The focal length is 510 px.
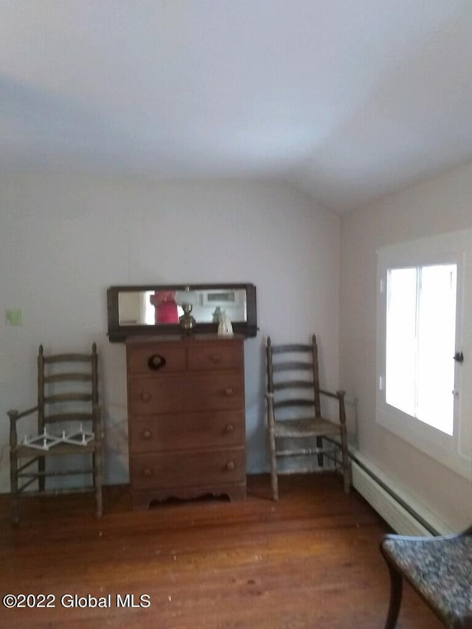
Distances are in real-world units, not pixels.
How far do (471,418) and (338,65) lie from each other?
57.4 inches

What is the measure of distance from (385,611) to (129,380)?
5.71ft

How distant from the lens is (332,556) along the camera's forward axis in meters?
2.51

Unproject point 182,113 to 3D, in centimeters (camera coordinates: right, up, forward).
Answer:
(-22, 82, 208)

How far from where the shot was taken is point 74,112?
2.07 metres

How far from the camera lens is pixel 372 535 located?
2.69 metres

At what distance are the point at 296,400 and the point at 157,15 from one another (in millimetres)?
2678

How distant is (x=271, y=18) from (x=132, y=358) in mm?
2058

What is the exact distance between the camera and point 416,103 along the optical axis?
5.84ft

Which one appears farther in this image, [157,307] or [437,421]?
[157,307]

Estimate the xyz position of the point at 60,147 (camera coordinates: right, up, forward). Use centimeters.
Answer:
(-91, 87, 264)

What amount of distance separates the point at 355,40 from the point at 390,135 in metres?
0.72

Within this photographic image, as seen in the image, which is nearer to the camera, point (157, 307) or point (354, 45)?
point (354, 45)

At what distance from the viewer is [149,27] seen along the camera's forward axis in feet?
4.55

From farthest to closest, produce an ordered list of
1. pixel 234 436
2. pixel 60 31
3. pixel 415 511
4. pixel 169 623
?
pixel 234 436 → pixel 415 511 → pixel 169 623 → pixel 60 31

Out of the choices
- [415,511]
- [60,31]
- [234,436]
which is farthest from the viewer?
[234,436]

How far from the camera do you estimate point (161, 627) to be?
2033 millimetres

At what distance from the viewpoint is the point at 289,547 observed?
2.60m

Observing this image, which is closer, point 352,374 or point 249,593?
point 249,593

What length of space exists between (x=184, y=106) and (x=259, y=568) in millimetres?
2095

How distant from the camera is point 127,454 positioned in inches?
137

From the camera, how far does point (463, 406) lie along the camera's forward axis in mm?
2141

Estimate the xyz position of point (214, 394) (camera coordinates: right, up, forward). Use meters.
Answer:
(-0.13, -0.49, 3.07)
